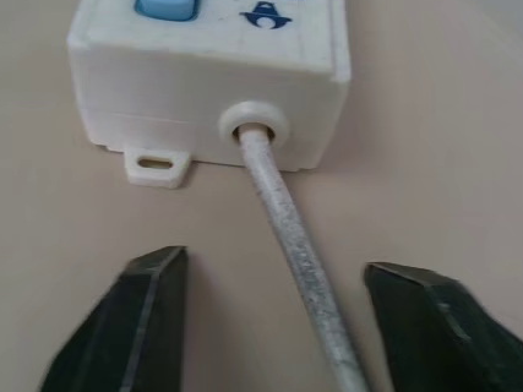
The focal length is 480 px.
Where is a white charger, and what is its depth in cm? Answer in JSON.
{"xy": [207, 33], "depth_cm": 10.3}
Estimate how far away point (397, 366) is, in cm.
8.3
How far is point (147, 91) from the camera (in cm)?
10.7
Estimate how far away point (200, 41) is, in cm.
10.1
